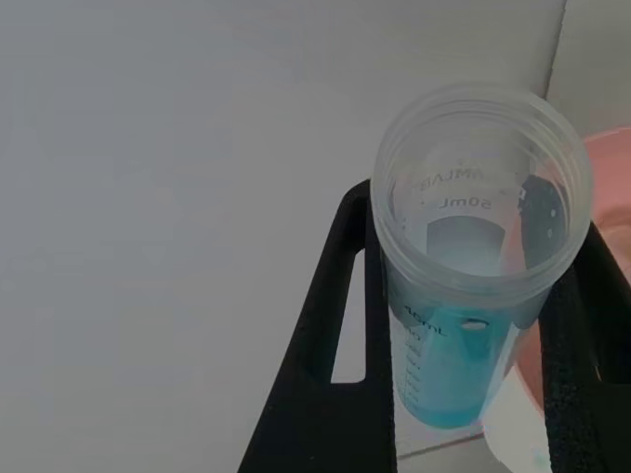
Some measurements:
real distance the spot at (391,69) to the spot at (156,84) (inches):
4.6
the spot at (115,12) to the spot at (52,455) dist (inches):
7.9
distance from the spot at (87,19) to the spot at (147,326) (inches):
5.4
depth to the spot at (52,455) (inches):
11.7
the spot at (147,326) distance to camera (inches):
11.7
